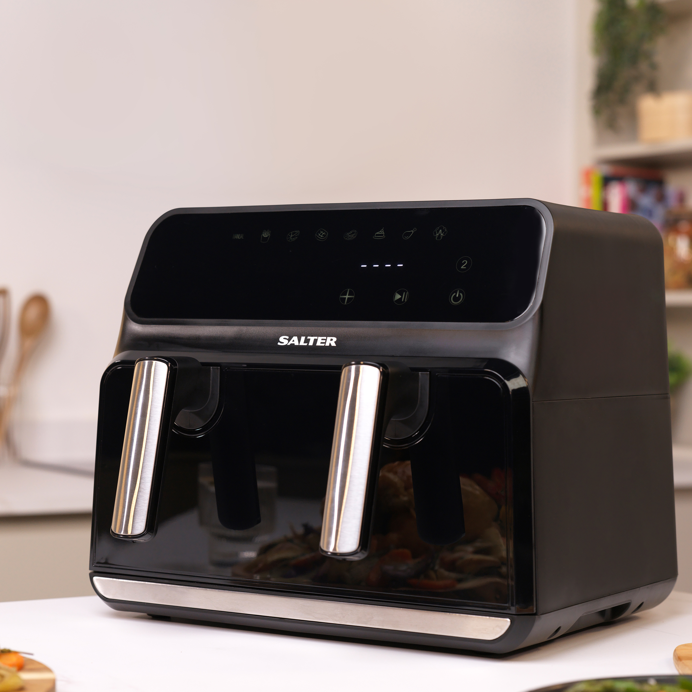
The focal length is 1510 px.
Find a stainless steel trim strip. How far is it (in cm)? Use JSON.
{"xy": [304, 607], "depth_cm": 117.1}
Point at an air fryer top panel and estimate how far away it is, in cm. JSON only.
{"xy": [343, 266], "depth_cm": 121.9}
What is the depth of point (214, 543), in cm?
121.0
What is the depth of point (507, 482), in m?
1.104
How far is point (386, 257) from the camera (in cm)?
120.4
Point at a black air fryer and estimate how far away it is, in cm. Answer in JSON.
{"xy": [389, 423], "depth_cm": 114.6}
